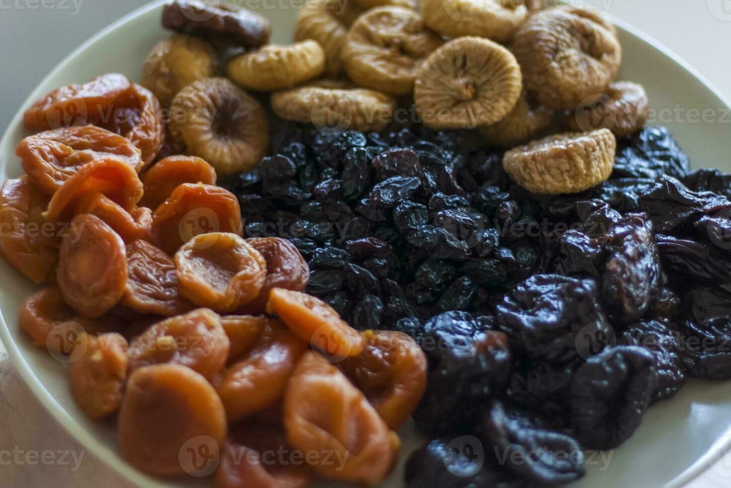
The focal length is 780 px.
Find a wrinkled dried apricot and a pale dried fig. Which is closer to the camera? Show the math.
Wrinkled dried apricot: at (71, 153), depth ≈ 25.2 cm
Pale dried fig: at (335, 107), depth ≈ 28.9 cm
Comparison: 25.2 < 28.9
Closer to the camera: wrinkled dried apricot
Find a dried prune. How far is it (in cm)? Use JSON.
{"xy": [551, 315], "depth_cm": 22.5}
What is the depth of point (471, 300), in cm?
25.2
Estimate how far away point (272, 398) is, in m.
0.214
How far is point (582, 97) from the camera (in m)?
0.296
